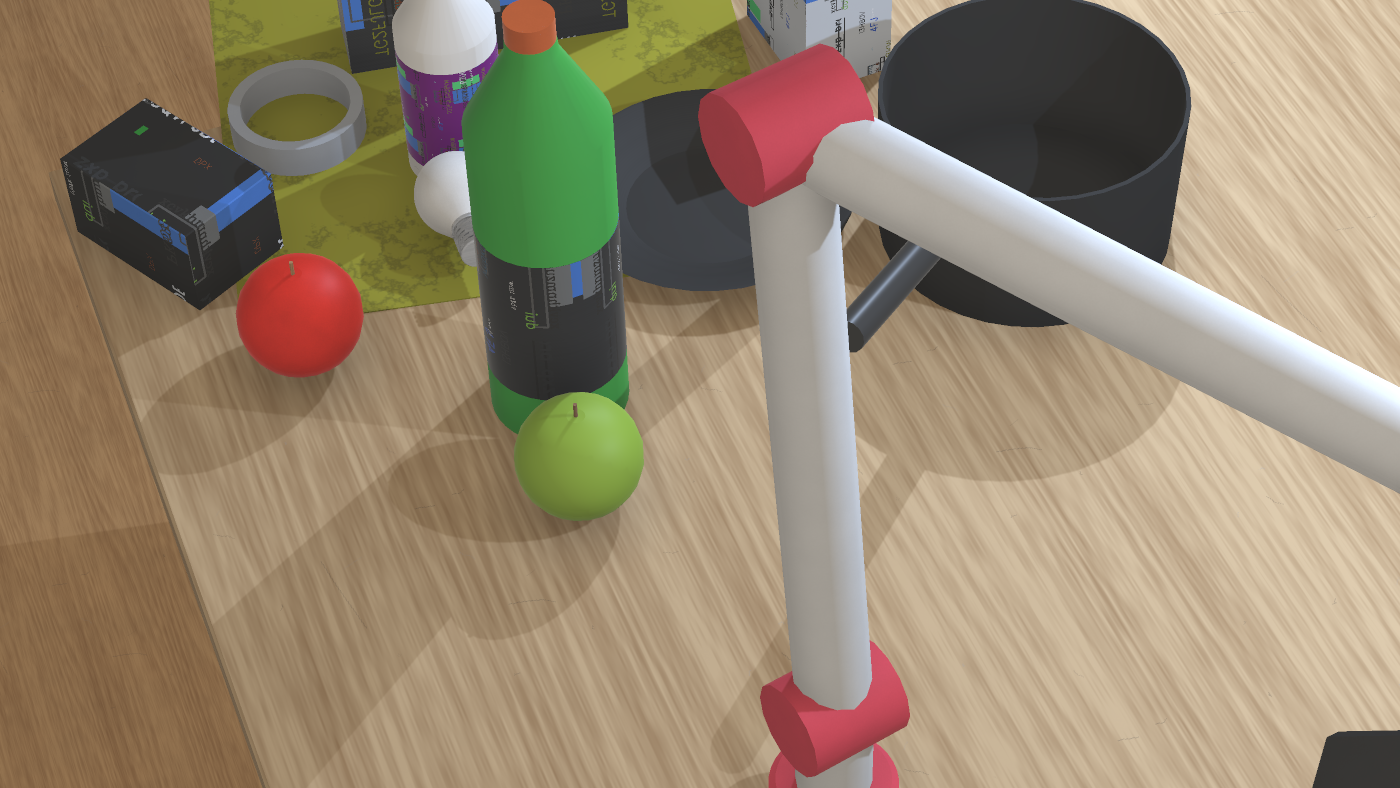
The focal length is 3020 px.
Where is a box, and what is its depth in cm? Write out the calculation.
Pixel: (173, 203)
Edges: (82, 143), (264, 260)
Apparent span = √((264 − 82)² + (260 − 143)²) = 216 px
True span ≈ 14.2 cm
Depth = focal length × true span ÷ apparent span = 3020 × 14.2 ÷ 216 = 198.5 cm
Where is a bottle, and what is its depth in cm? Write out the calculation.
Pixel: (545, 222)
Edges: (472, 221), (617, 206)
Apparent span = √((617 − 472)² + (221 − 206)²) = 146 px
True span ≈ 8.5 cm
Depth = focal length × true span ÷ apparent span = 3020 × 8.5 ÷ 146 = 175.8 cm
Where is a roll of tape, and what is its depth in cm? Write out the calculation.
Pixel: (294, 83)
Edges: (231, 128), (363, 106)
Apparent span = √((363 − 231)² + (128 − 106)²) = 134 px
True span ≈ 9.1 cm
Depth = focal length × true span ÷ apparent span = 3020 × 9.1 ÷ 134 = 205.1 cm
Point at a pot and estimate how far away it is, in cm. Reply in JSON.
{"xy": [1034, 134], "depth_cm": 207.3}
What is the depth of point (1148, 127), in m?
2.017
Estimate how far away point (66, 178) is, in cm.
199.6
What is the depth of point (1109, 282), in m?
1.346
